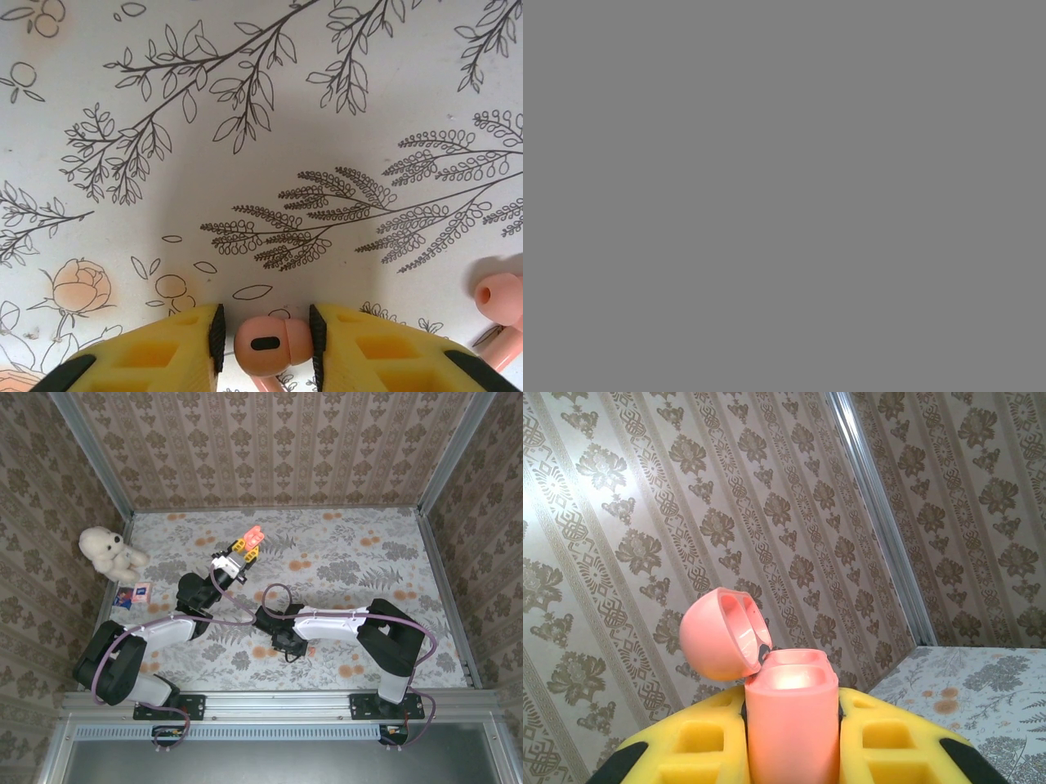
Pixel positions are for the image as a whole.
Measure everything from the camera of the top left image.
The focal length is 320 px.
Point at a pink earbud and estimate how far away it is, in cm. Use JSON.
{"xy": [274, 345], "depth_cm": 8.5}
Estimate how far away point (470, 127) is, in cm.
7.6
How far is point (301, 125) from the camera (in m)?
0.077
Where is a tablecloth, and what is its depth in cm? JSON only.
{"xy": [246, 205], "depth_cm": 8.3}
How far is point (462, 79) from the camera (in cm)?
7.3
